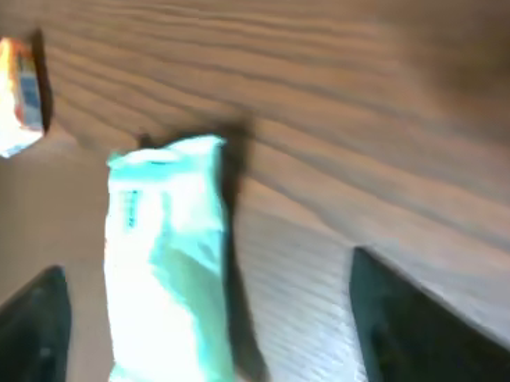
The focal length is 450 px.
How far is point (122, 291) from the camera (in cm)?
21.1
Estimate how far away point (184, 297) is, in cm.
19.7
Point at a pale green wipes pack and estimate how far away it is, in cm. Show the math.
Position in the image: (166, 220)
Edge pixels: (104, 264), (223, 258)
Apparent size = sqrt((223 - 104)**2 + (264 - 258)**2) = 119 px
True size ~ 5.8 cm
Depth = focal length * true size / apparent size = 450 * 5.8 / 119 = 21.9 cm
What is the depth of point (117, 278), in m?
0.214
